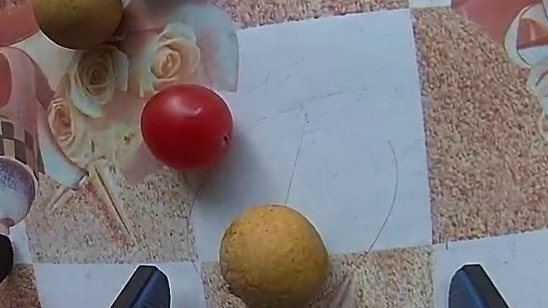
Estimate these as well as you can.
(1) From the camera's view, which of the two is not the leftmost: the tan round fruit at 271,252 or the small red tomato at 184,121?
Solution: the tan round fruit
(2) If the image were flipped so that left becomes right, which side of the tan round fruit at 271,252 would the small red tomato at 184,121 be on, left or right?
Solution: right
